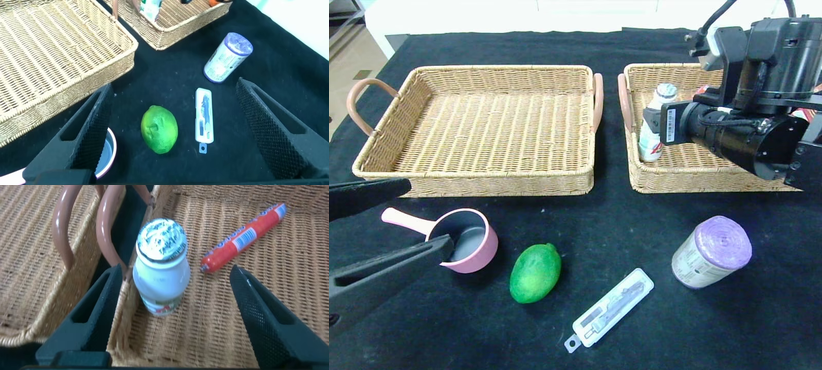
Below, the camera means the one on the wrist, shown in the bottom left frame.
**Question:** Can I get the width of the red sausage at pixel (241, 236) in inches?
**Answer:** 1.1 in

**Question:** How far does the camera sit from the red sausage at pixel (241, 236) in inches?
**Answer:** 9.5 in

